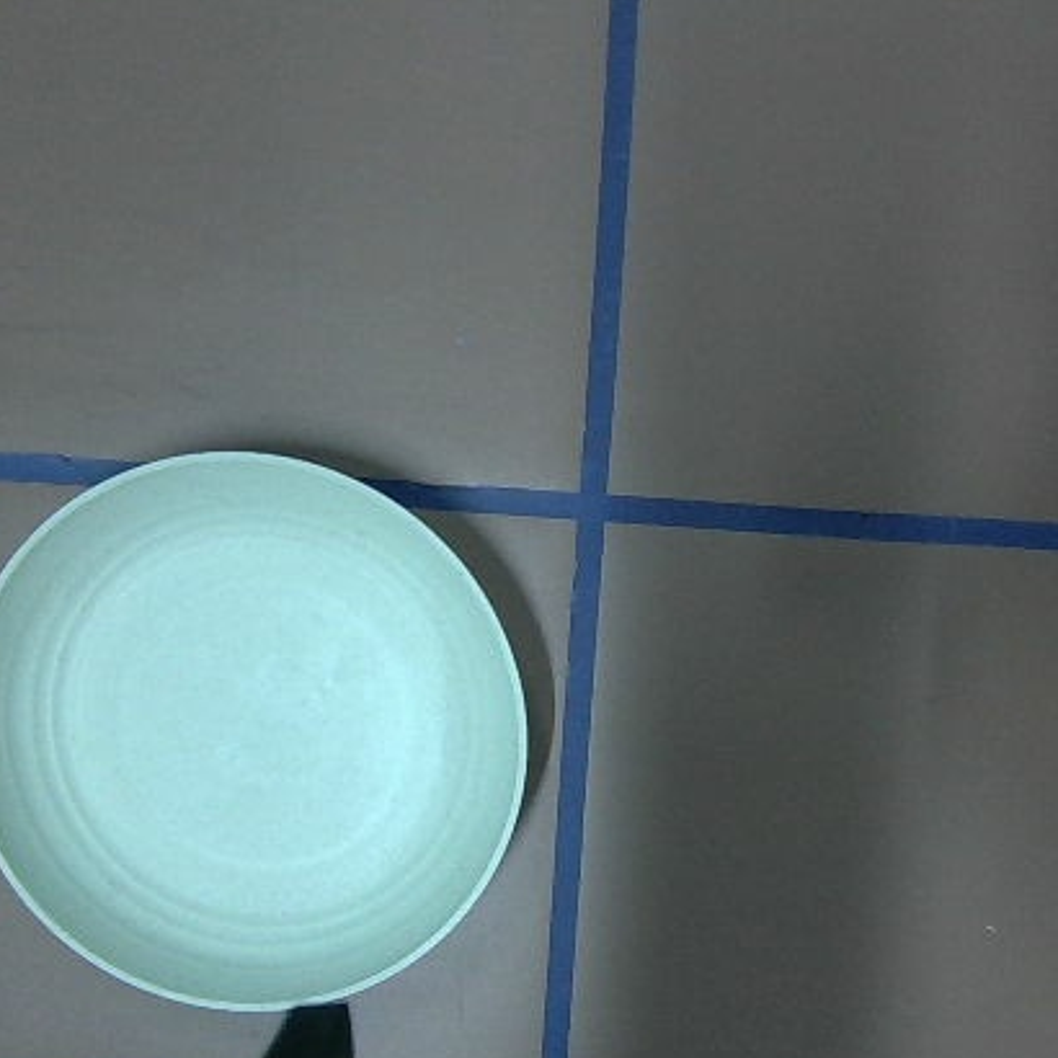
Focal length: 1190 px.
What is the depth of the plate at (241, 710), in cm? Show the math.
True size ≈ 20.2 cm
Edge pixels: (242, 452), (242, 1007)
Apparent size = 1007 - 452 = 555 px
Distance = focal length · true size / apparent size = 1190 · 20.2 / 555 = 43.3 cm
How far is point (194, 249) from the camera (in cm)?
42.5
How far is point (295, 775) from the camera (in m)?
0.446
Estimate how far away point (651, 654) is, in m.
0.441
